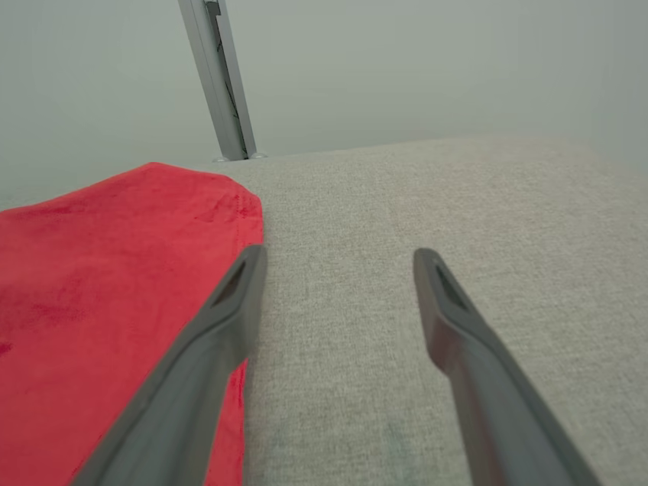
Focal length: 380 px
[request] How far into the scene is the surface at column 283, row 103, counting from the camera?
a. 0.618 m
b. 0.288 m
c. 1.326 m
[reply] a
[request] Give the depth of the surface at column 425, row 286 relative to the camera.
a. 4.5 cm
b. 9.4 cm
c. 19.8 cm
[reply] b
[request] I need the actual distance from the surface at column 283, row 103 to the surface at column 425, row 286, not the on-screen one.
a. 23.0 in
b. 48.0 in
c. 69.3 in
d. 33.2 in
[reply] a
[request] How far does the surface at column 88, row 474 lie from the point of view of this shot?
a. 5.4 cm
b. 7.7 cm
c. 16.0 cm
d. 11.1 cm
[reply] a
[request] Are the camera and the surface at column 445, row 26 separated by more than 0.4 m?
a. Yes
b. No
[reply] a
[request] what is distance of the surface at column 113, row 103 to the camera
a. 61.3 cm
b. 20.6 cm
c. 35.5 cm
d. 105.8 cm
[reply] a
